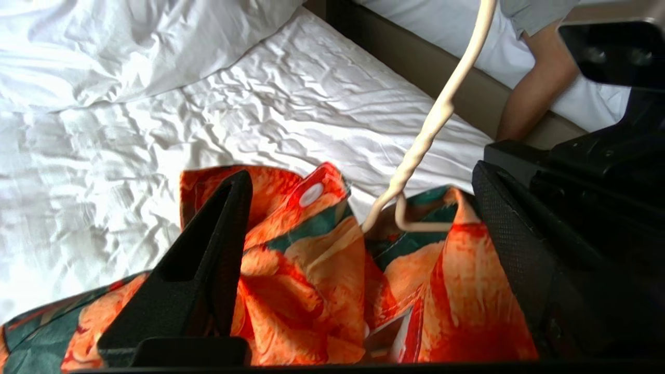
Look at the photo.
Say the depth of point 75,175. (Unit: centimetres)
60.9 centimetres
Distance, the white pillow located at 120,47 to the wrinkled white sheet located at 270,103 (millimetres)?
324 millimetres
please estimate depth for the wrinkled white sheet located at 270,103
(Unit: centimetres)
73.3 centimetres
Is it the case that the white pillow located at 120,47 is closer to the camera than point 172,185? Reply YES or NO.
NO
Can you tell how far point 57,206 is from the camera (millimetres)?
566 millimetres
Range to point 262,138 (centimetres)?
66.5 centimetres
